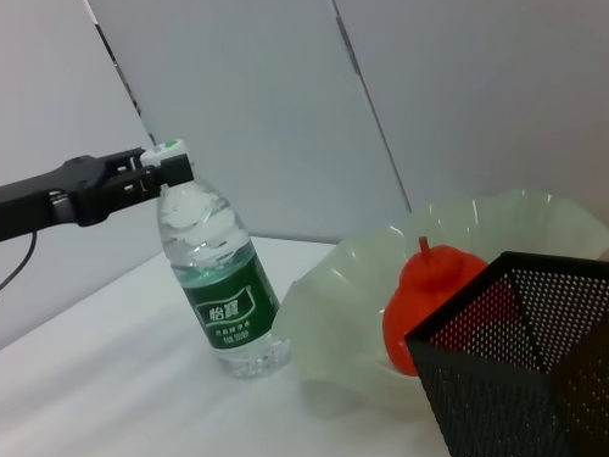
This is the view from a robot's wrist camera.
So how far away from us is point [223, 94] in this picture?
75.8 centimeters.

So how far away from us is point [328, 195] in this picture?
71.4 centimeters.

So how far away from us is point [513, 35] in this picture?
47.0 centimeters.

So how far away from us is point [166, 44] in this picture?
78.9 centimeters.

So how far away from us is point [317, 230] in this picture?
76.2 centimeters.

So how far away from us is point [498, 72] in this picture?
49.3 centimeters.

